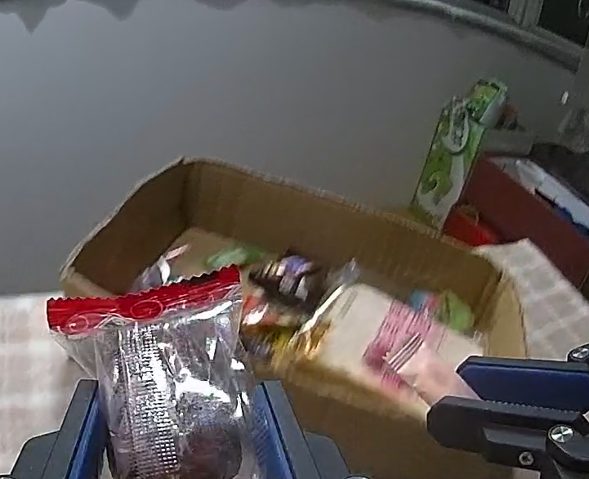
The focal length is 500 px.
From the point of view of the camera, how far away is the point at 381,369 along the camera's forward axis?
0.27 metres

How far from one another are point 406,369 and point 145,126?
56.2 cm

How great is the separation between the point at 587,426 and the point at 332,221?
0.26 m

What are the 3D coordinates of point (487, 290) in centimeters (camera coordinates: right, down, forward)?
(14.5, 3.5, 35.5)

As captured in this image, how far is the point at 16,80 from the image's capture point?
567 mm

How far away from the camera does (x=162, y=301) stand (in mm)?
126

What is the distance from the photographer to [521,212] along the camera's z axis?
2.789 feet

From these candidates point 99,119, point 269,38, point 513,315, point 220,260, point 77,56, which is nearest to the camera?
point 513,315

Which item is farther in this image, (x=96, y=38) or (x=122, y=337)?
(x=96, y=38)

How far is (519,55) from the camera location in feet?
3.23

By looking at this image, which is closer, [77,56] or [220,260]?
[220,260]

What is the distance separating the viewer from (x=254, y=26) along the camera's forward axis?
2.275 feet

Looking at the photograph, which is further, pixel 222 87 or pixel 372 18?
pixel 372 18

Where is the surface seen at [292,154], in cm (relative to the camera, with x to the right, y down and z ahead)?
(-0.2, -14.3, 85.3)

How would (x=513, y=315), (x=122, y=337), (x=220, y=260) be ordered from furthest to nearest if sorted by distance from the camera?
(x=220, y=260)
(x=513, y=315)
(x=122, y=337)

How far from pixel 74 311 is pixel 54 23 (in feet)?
1.90

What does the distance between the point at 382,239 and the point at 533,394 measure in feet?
0.71

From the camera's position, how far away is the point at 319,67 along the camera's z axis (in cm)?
78.3

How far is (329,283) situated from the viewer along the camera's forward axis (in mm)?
324

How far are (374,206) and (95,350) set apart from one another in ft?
3.11

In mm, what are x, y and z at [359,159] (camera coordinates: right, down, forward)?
(126, -148, 937)

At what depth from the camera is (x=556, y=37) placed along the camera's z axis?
193.8 cm

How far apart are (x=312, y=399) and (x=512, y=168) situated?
0.85m
